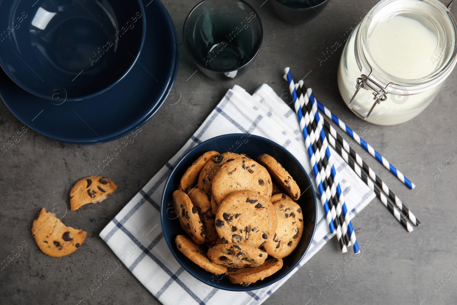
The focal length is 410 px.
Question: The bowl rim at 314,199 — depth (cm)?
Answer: 41.1

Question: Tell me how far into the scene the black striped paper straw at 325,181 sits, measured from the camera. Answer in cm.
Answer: 47.7

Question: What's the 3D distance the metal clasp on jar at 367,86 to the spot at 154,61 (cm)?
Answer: 22.2

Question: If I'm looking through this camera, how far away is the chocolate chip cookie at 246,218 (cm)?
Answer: 37.6

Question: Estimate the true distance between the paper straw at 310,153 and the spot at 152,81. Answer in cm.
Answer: 19.6

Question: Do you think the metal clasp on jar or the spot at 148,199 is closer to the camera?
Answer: metal clasp on jar

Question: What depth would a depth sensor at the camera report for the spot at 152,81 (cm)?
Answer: 44.4

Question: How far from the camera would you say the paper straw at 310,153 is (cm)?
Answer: 47.8

